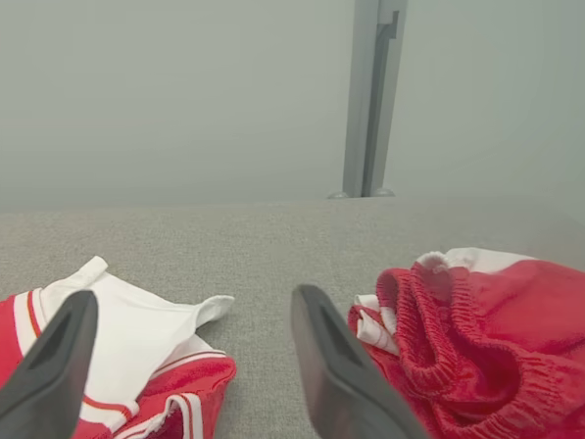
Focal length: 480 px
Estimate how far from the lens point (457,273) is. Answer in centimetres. 26.9 centimetres
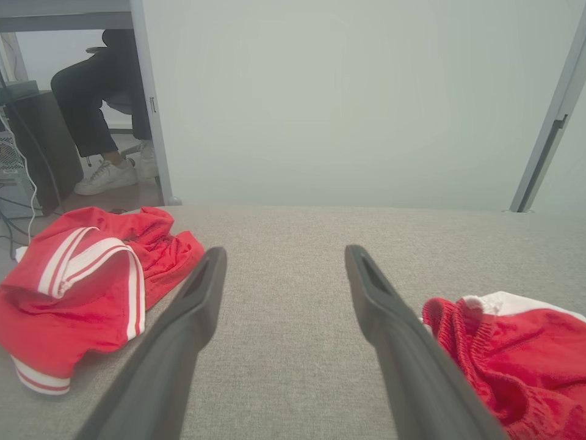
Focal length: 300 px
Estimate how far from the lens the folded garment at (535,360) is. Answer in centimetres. 19.7 centimetres
